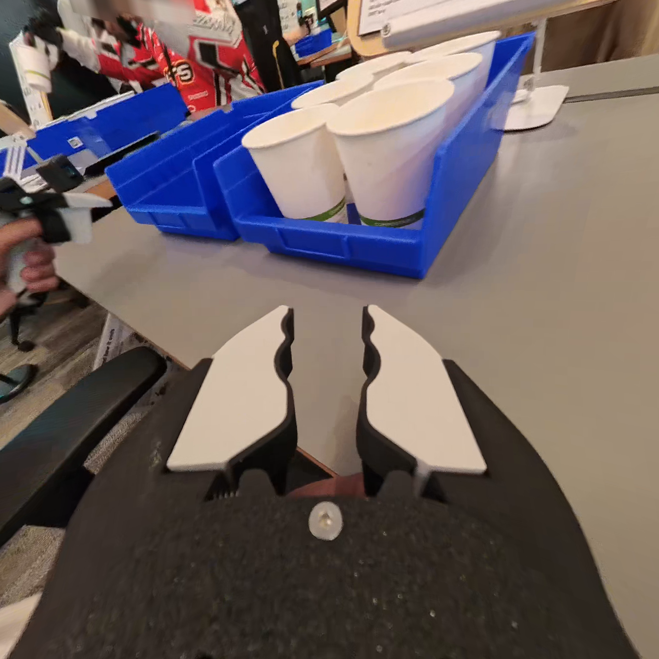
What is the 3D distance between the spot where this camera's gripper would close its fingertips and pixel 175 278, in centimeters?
28.6

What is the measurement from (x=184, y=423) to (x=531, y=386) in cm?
17.7

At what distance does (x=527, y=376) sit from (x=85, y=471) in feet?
1.383

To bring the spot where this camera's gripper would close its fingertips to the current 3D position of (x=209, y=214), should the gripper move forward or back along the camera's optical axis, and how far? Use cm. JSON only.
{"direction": "forward", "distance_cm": 18.5}

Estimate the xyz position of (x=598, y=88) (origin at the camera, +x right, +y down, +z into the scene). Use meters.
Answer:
(0.387, -0.346, 0.397)

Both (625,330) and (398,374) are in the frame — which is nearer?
(398,374)

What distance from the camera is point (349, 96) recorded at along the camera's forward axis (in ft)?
0.874

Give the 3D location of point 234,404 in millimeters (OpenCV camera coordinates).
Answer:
(-26, 21, 76)

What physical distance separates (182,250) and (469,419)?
43.0cm

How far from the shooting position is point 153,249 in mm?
425

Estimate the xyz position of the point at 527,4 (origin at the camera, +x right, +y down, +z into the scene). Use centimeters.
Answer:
(20.3, -33.3, 28.3)

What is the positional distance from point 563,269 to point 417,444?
22.0 centimetres

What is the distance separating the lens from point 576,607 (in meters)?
0.043

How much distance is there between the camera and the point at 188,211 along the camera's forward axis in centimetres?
34.2

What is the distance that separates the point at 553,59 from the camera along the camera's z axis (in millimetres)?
1193

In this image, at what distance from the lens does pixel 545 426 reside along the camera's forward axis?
0.145 metres

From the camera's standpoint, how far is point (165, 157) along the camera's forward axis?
1.470ft

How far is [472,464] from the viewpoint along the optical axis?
6.2 cm

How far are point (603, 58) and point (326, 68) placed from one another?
210.6 centimetres

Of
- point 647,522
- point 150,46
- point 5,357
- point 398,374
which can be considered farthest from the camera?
point 5,357

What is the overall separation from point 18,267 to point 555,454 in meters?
0.520

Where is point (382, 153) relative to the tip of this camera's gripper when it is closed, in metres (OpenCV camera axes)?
(0.037, -0.111, 0.046)

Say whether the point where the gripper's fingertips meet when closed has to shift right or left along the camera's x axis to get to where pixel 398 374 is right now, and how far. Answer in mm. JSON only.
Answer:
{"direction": "right", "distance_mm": 22}

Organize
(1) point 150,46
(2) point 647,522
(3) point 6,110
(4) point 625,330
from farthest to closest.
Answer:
(1) point 150,46 > (3) point 6,110 > (4) point 625,330 > (2) point 647,522

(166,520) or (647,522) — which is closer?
(166,520)

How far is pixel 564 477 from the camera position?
129 millimetres

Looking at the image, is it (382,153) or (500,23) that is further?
(500,23)
